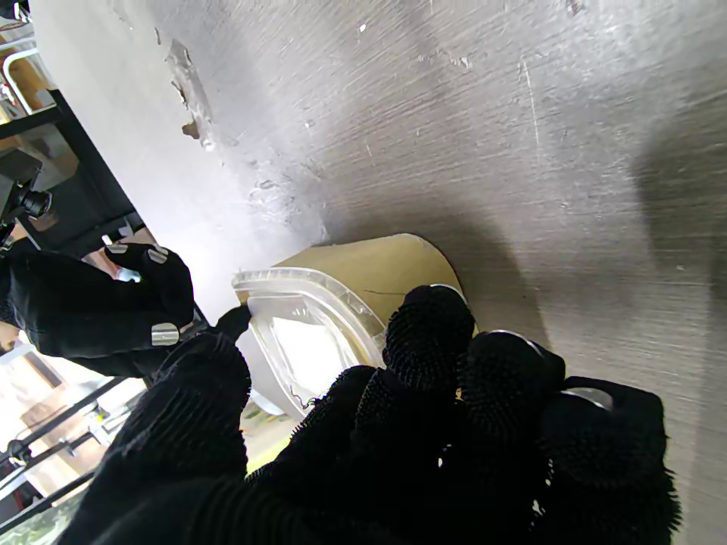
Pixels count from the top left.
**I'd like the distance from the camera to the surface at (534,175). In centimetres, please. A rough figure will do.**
About 14 cm from the camera.

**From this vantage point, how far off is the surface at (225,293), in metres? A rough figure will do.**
The depth is 0.52 m.

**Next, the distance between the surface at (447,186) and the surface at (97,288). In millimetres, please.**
That's roughly 233 mm.

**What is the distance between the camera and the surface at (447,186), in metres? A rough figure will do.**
Roughly 0.17 m from the viewpoint.

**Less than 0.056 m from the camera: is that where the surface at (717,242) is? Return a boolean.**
false

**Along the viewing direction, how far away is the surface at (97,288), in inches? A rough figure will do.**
That's 10 in.

